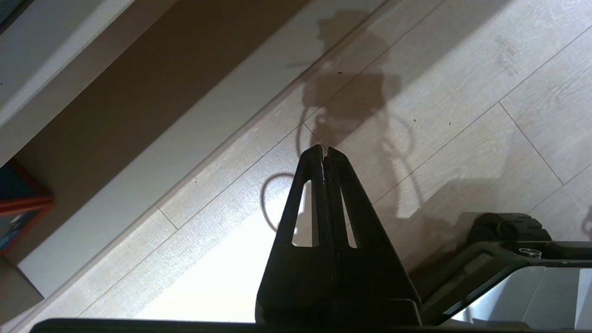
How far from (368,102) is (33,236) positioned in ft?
1.997

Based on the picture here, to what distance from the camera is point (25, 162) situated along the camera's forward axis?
0.475 m

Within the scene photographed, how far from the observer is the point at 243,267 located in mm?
564

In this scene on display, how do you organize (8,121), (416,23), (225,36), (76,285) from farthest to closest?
(76,285)
(416,23)
(225,36)
(8,121)

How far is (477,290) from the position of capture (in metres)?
0.313

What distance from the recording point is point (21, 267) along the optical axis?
49.3 cm

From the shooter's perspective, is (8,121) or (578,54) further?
(578,54)

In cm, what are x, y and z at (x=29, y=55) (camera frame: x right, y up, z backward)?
(-10.1, 4.3, -11.2)

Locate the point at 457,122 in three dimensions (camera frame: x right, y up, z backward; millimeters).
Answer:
(286, 84, -532)

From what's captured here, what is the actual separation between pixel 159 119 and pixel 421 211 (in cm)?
47.5

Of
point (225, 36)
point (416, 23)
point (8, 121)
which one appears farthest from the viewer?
point (416, 23)

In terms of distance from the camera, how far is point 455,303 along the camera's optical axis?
1.042 ft

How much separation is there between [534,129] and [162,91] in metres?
0.638

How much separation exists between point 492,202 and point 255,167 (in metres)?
0.438

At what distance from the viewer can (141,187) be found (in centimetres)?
47.7

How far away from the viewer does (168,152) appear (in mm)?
470

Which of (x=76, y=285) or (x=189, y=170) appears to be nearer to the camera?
(x=189, y=170)

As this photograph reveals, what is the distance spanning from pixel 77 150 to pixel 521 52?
2.498ft

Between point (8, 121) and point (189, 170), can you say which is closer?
point (8, 121)

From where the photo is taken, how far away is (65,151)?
472mm

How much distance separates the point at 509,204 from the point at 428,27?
13.85 inches

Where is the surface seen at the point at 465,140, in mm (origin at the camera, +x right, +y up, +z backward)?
(303, 52, -535)

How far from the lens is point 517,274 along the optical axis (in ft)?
0.995
